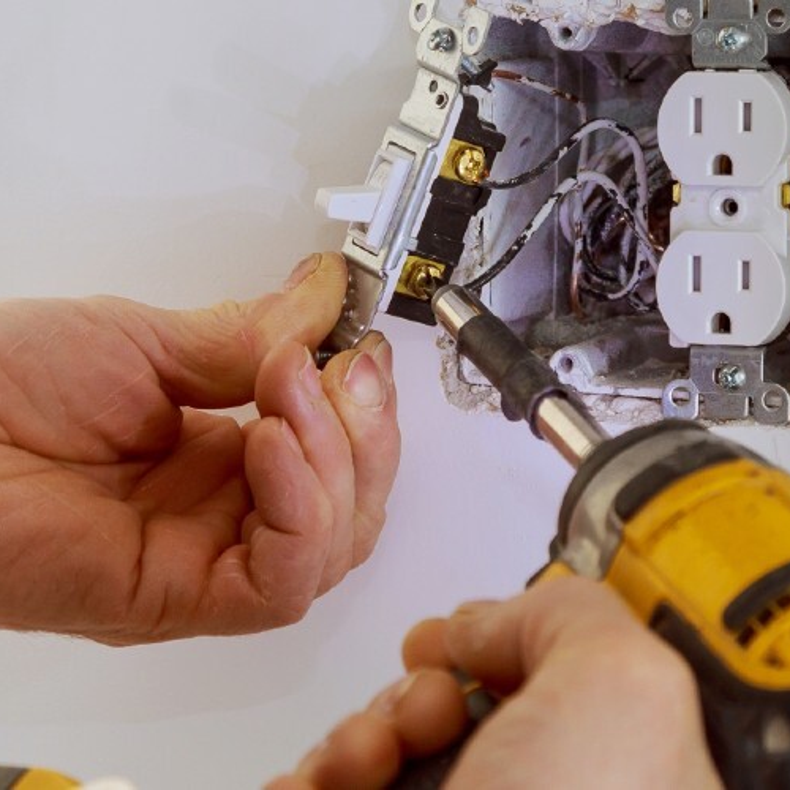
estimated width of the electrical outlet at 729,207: 2.8 cm
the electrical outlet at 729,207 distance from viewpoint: 41.7 cm
